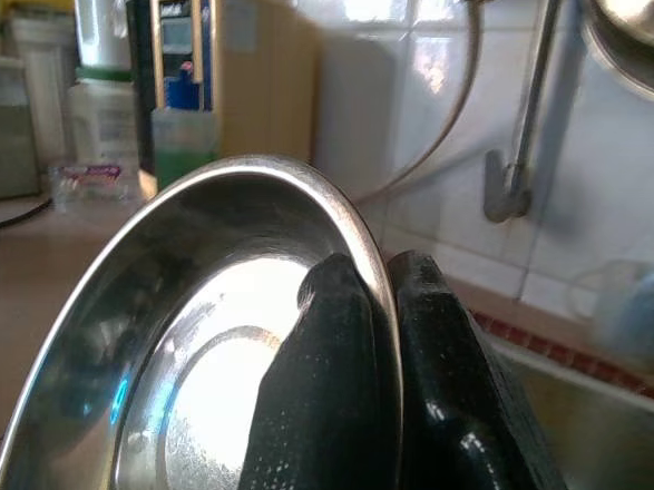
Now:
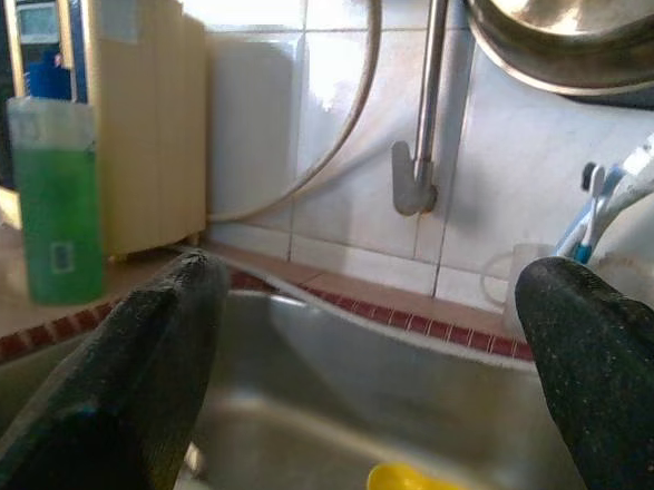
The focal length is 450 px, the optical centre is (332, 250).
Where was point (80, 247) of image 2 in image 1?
hidden
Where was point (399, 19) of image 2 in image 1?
[504, 18]
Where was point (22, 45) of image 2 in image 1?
[164, 54]
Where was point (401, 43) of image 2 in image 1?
[504, 44]
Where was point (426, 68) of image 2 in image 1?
[528, 74]
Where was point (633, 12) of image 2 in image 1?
out of view
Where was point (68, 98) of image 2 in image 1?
[197, 107]
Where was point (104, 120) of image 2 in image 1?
[224, 122]
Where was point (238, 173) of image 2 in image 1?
[339, 164]
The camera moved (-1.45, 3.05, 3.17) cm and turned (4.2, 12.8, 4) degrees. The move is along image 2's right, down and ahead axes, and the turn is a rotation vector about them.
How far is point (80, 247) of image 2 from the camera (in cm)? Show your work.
In image 1: hidden, so can't triangulate
Estimated depth ≈ 38.1 cm
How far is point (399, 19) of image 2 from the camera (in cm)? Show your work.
In image 1: (504, 18)
Lens distortion: small
With the camera's turn undone = (504, 18) rotated by (-4.2, -12.8, -4) degrees = (379, 62)
Shift in y = 62 - 19 = 43 px
Pixels from centre = 62 - 250 = -188 px
Depth = (focal length × move down - pixels from centre × move ahead) / shift = (450 × 3.05 - (-188) × 3.17) / 43 = (1372.5 - (-595.96)) / 43 = 1968.46 / 43 = 45.8 cm
